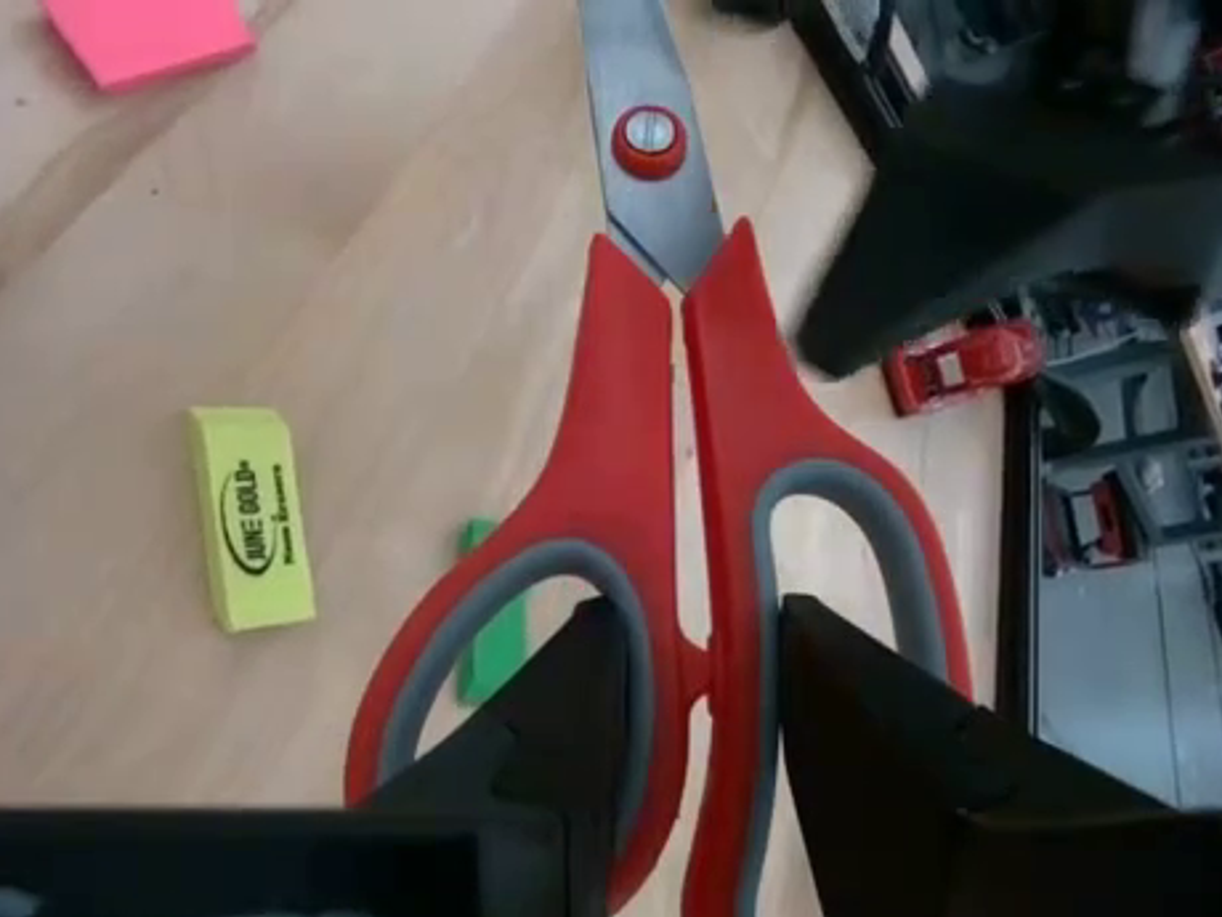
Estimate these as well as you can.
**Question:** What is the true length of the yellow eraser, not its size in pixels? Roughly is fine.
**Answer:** 5 centimetres

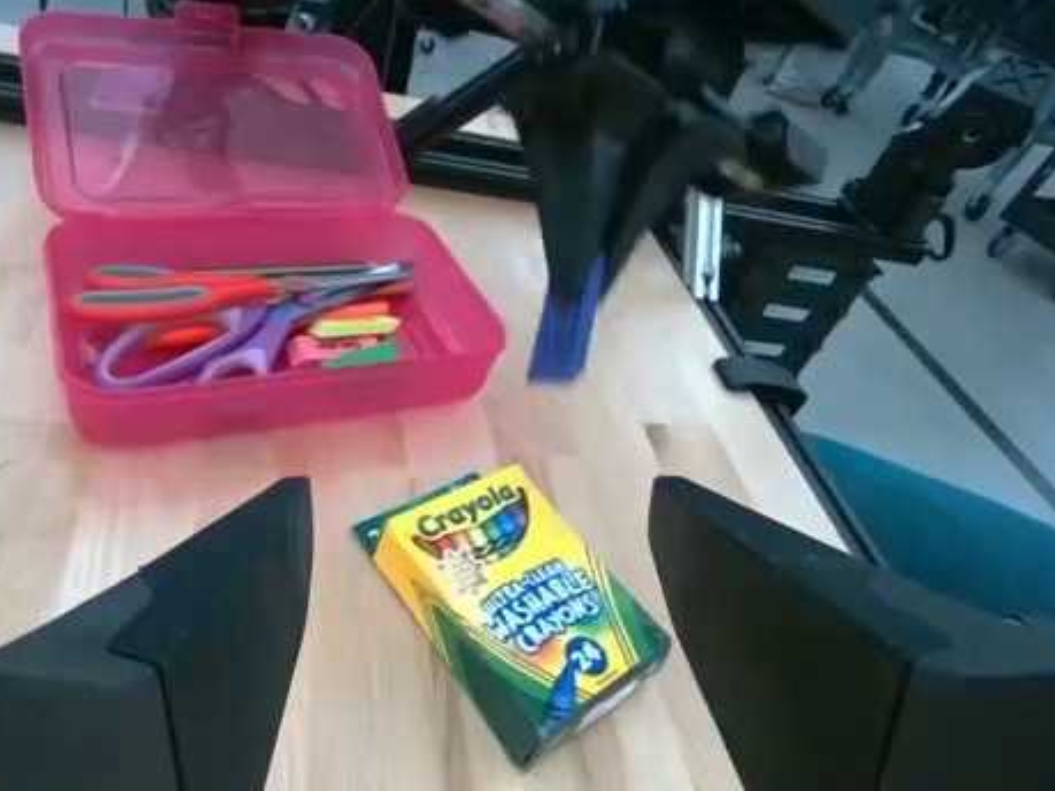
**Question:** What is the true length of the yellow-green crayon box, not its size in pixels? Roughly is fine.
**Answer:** 10 centimetres

